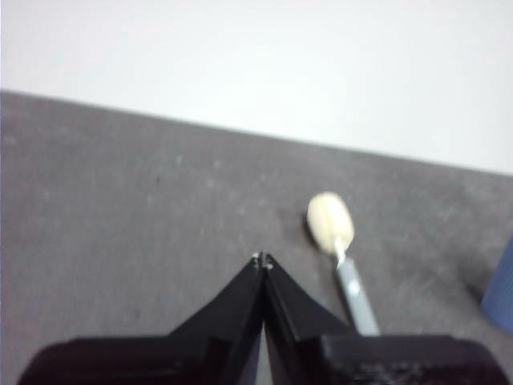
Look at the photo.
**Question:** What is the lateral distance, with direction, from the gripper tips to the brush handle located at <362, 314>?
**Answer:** 3.9 inches right

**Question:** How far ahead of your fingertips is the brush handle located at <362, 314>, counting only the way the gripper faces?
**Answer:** about 7.0 inches

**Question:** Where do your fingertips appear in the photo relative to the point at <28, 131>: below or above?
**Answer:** below

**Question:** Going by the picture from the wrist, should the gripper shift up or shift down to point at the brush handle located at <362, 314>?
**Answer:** down

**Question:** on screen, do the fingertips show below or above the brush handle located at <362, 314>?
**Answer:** above

